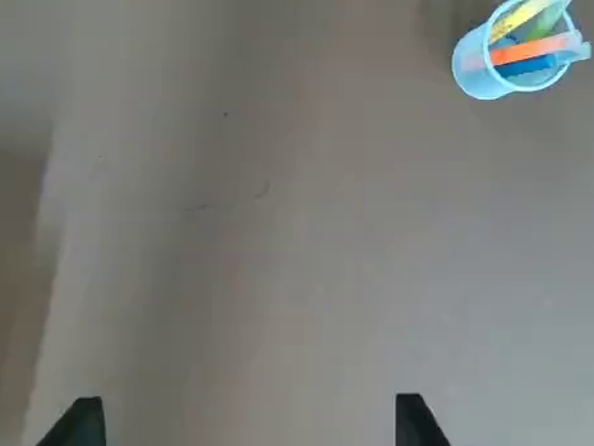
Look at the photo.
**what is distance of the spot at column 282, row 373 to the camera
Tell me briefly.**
The camera is separated from the spot at column 282, row 373 by 610 mm.

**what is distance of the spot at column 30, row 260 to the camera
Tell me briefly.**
The camera is separated from the spot at column 30, row 260 by 582 mm.

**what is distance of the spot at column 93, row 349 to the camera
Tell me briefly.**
The camera is separated from the spot at column 93, row 349 by 598 mm.

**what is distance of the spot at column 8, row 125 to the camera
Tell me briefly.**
The camera is separated from the spot at column 8, row 125 by 563 mm.

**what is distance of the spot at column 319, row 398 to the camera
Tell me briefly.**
The camera is separated from the spot at column 319, row 398 by 615 mm.

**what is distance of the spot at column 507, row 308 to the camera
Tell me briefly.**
The camera is separated from the spot at column 507, row 308 by 610 mm.

